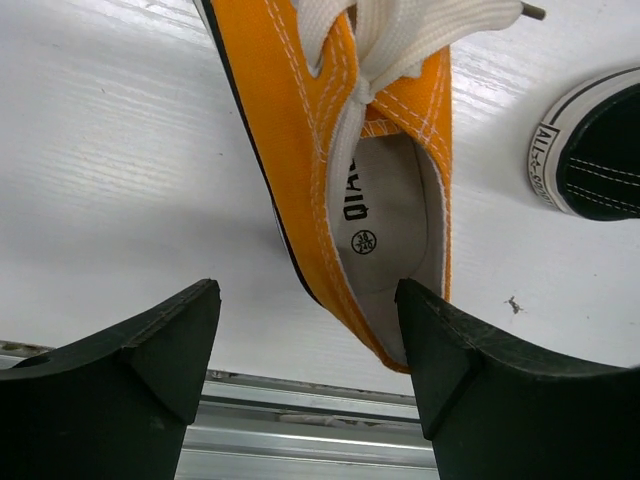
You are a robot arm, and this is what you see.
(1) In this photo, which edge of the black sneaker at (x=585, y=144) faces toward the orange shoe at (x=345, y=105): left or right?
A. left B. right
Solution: A. left
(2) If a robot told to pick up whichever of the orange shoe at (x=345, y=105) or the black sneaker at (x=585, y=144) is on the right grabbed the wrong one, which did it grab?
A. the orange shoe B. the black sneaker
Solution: A. the orange shoe
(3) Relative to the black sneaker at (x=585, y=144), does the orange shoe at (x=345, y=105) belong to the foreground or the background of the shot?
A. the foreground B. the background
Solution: A. the foreground
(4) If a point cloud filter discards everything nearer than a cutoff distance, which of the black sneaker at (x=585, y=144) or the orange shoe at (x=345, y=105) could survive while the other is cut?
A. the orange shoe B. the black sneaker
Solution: B. the black sneaker
